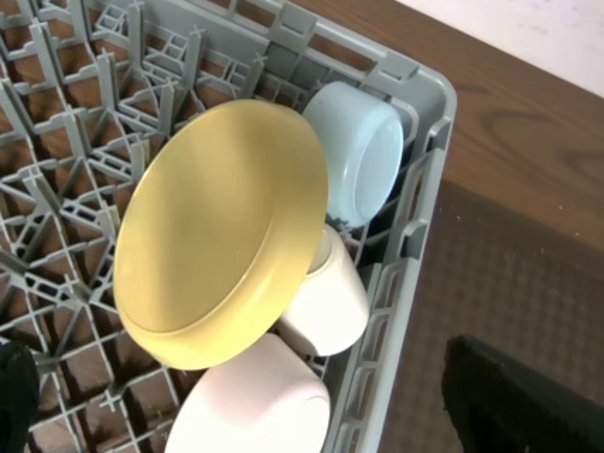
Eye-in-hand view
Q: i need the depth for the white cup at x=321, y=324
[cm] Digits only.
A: 31.6
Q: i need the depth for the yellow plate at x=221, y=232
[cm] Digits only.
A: 26.2
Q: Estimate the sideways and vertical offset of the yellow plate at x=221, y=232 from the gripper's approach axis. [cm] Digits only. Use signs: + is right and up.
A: (-0.7, -6.0)
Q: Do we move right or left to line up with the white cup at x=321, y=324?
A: right
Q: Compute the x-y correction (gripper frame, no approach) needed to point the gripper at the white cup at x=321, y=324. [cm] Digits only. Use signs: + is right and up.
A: (6.0, -14.4)
